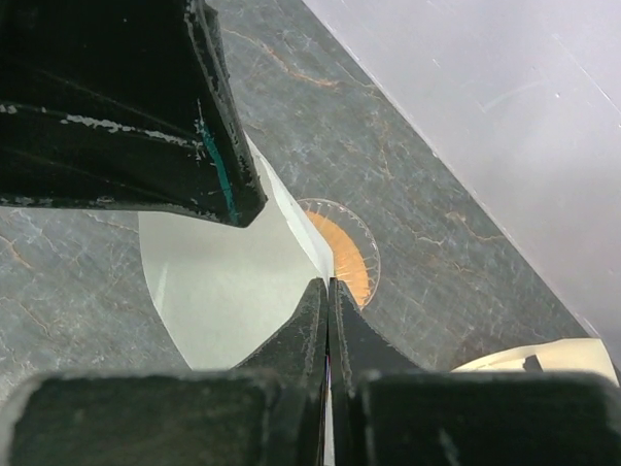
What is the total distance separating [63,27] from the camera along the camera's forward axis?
0.282ft

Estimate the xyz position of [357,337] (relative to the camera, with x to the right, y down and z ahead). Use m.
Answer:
(0.010, 0.022, 0.094)

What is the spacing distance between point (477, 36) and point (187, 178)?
540 mm

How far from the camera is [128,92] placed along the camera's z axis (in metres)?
0.099

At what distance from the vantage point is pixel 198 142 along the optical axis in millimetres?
114

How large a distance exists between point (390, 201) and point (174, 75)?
1.762 feet

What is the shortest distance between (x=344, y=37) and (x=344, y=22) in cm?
2.3

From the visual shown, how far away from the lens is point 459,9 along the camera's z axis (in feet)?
1.780

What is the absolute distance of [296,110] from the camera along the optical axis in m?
0.619

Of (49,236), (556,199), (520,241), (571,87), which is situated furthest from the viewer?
(520,241)

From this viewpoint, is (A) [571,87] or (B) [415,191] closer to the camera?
(A) [571,87]

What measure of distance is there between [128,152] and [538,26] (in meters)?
0.530

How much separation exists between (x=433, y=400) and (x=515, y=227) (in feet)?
2.262

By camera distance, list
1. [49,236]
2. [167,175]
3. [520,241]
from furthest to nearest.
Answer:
[520,241] > [49,236] > [167,175]

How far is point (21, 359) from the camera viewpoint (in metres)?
0.415

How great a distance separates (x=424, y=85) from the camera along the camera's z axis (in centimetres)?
63.7

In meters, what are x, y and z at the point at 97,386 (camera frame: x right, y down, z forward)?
(-0.016, 0.012, 0.035)

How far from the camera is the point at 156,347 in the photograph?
45.5cm

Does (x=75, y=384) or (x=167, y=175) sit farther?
(x=167, y=175)

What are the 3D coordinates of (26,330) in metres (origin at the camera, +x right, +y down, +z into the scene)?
(-0.265, 0.091, 0.425)

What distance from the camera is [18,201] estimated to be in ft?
0.324

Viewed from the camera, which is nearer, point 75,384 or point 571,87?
point 75,384

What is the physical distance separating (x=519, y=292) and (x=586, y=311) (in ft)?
0.366
